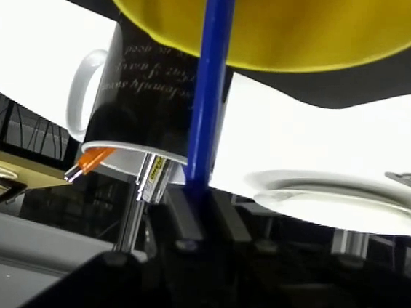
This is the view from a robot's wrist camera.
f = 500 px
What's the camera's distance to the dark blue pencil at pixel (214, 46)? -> Roughly 0.148 m.
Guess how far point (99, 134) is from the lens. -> Roughly 0.300 m.
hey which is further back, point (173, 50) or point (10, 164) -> Point (10, 164).
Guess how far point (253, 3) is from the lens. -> Roughly 0.171 m.
